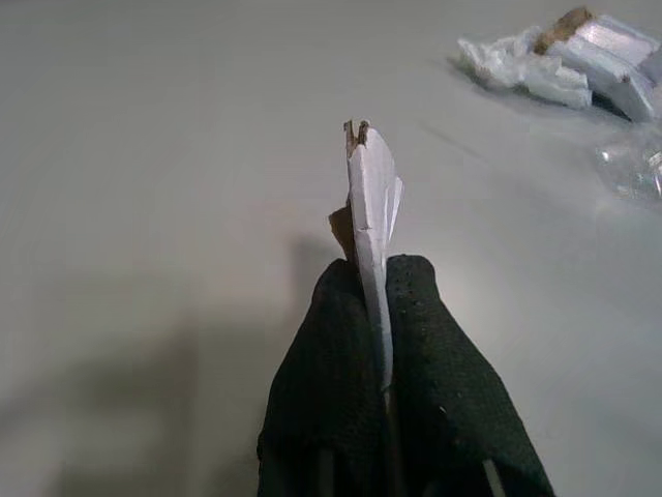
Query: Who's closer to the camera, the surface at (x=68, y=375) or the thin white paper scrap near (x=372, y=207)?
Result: The thin white paper scrap near (x=372, y=207), it seems.
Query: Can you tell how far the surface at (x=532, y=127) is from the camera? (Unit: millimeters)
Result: That's 275 mm.
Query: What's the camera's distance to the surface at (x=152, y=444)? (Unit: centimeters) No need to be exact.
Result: Maybe 12 cm.
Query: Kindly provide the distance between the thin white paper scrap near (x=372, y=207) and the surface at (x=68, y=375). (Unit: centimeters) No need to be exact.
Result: Looks like 11 cm.
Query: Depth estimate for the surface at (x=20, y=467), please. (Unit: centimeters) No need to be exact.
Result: I'd say 11 cm.
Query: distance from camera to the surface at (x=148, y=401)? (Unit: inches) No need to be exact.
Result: Approximately 5 in.
